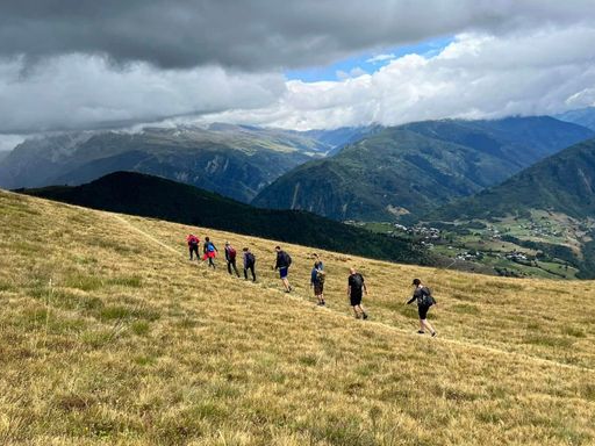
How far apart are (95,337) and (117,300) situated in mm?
5859

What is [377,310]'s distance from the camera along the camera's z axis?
33.7 m

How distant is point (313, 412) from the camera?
1056 cm

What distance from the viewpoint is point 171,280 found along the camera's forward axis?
91.8 feet

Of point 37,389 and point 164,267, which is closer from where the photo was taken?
point 37,389

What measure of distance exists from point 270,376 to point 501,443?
5.91m

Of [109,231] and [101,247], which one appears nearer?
[101,247]

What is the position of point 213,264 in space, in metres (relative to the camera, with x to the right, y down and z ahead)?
(-7.76, 3.83, 44.89)

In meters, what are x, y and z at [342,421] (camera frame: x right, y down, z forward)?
(0.97, 4.26, 10.34)

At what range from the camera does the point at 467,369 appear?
17095 mm

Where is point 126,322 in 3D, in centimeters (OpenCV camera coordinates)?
(-593, 345, 1693)

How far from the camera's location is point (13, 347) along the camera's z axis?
39.7 ft

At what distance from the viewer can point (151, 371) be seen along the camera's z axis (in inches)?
477

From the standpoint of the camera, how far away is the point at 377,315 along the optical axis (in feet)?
103

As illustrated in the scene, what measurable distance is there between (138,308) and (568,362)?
19762mm

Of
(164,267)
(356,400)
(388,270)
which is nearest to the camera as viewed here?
(356,400)

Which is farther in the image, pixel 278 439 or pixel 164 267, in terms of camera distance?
pixel 164 267

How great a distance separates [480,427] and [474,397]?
281 centimetres

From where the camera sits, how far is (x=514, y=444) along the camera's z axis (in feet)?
32.6

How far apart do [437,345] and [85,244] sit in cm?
2699

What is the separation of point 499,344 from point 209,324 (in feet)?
53.8

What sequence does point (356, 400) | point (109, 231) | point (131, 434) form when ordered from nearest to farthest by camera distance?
point (131, 434), point (356, 400), point (109, 231)

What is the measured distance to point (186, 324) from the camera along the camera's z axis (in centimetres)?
1815
